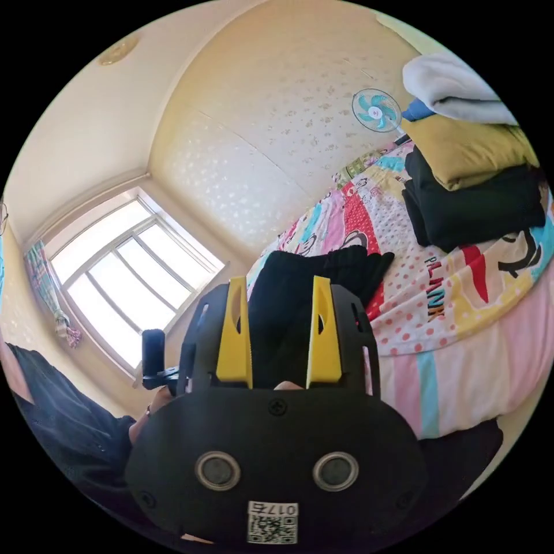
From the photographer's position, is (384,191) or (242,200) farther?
(242,200)

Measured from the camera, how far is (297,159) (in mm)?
1244

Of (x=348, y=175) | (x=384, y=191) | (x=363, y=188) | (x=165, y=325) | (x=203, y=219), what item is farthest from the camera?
(x=203, y=219)

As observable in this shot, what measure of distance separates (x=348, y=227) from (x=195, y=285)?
193.6 cm

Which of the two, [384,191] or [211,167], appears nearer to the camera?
[384,191]

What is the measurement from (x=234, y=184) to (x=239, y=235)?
0.66 meters

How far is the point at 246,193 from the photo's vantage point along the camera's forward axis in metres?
1.64

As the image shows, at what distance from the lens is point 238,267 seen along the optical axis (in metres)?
2.20

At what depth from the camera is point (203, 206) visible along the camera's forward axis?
1.93 m

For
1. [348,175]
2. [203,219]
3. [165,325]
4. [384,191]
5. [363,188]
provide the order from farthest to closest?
1. [203,219]
2. [165,325]
3. [348,175]
4. [363,188]
5. [384,191]

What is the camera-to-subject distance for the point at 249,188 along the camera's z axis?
5.220 ft

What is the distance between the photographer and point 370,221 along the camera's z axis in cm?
44.4

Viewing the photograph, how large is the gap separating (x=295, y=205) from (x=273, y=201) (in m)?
0.24

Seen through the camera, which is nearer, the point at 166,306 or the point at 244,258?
the point at 166,306

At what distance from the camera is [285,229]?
1780 mm

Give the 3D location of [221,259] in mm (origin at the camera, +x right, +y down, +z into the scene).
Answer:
(-764, -320, 2101)

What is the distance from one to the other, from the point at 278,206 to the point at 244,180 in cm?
48.0

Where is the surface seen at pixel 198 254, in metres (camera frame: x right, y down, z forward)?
(-1.118, -0.395, 2.086)

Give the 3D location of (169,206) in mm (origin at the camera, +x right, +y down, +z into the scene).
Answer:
(-1569, -1094, 1880)

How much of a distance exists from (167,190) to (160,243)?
87.6 cm

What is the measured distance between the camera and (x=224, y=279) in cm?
203.4

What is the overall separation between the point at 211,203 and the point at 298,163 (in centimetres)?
121.7

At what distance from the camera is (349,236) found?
1.620 feet
